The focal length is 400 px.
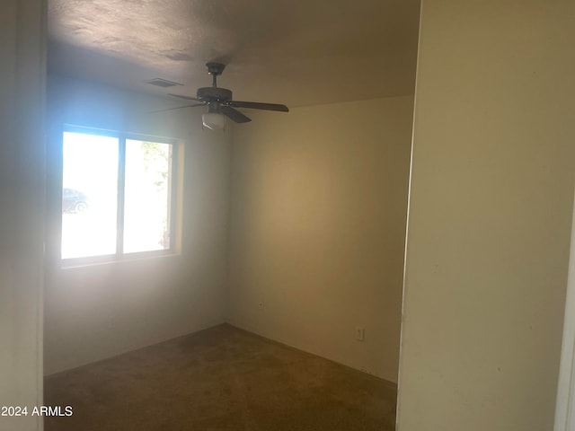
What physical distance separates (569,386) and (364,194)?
10.4ft

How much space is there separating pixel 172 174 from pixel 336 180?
183 centimetres

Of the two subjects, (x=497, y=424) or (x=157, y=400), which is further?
(x=157, y=400)

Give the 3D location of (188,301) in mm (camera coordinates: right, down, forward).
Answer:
(-1142, 987, 4598)

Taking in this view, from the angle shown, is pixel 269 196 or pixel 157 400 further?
pixel 269 196

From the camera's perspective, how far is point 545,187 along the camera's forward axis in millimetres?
798

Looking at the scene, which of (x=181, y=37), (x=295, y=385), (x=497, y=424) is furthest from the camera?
(x=295, y=385)

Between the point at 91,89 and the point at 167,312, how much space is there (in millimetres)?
2389

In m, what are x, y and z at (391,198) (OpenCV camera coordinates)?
(0.94, -0.15, 3.63)

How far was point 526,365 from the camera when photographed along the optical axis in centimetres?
82

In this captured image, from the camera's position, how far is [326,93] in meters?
3.59

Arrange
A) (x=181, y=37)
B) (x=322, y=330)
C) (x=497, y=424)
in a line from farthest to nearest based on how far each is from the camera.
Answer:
1. (x=322, y=330)
2. (x=181, y=37)
3. (x=497, y=424)

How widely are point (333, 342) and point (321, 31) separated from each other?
299 centimetres

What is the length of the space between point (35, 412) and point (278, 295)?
392 cm

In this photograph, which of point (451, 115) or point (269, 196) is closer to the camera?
point (451, 115)

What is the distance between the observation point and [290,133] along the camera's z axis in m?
4.35

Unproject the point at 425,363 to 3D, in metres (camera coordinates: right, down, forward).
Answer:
(0.32, 0.34, 0.93)

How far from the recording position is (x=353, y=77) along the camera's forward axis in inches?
120

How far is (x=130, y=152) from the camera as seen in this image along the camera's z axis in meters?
4.07

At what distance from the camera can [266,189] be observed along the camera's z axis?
15.1 feet

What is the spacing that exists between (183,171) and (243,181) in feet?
2.46

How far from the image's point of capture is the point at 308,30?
7.00 ft

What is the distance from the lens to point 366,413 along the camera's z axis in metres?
3.13
